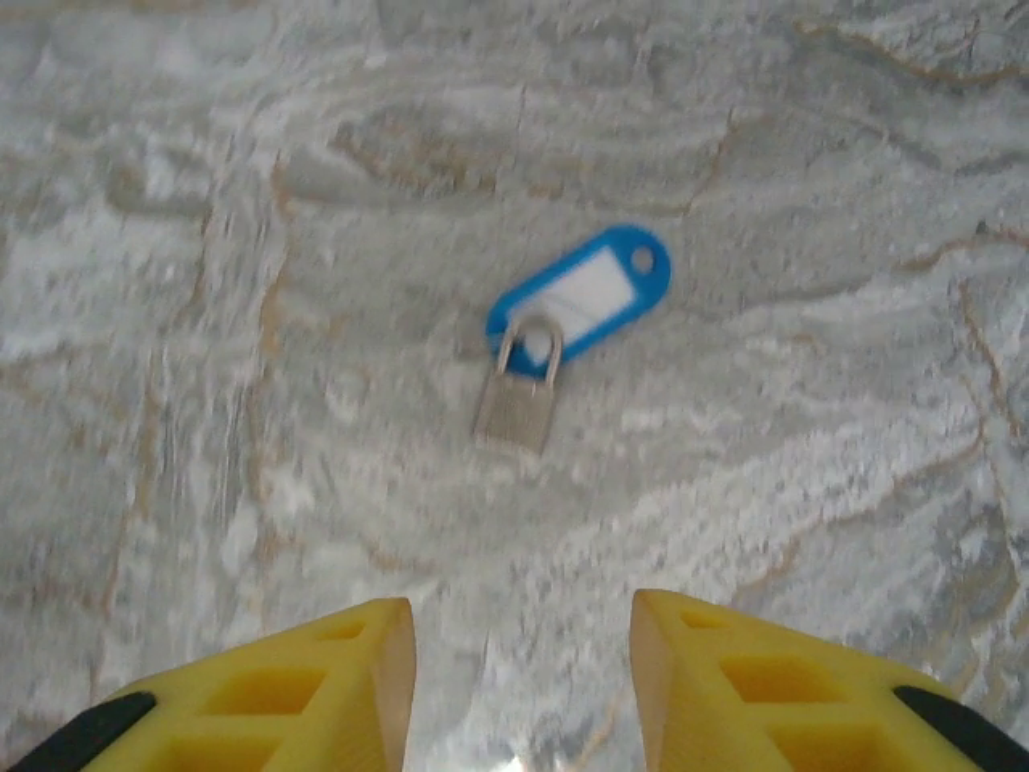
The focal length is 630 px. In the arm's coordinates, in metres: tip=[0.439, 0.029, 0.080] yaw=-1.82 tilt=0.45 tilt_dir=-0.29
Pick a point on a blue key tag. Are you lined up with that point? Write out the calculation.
Blue key tag: at (613, 277)
Going straight down, the gripper lands at: (517, 531)
Error right in the image ≈ 0.024 m
Error up in the image ≈ 0.062 m
Image right, in the arm's axes = (cos(yaw), sin(yaw)) = (cos(-1.82), sin(-1.82)) = (-0.247, -0.969)
Image up, in the arm's axes = (-sin(yaw), cos(yaw)) = (0.969, -0.247)
Move = error right × image right + error up × image up = 0.024 × (-0.247, -0.969) + 0.062 × (0.969, -0.247) = (0.054, -0.039) m
Goal = tip + move = (0.439, 0.029) + (0.054, -0.039) = (0.493, -0.010) m
Length of the move = √(0.054² + (-0.039)²) = 0.067 m
Lined up (within 0.02 m)? 0.067 ≥ 0.02, so no
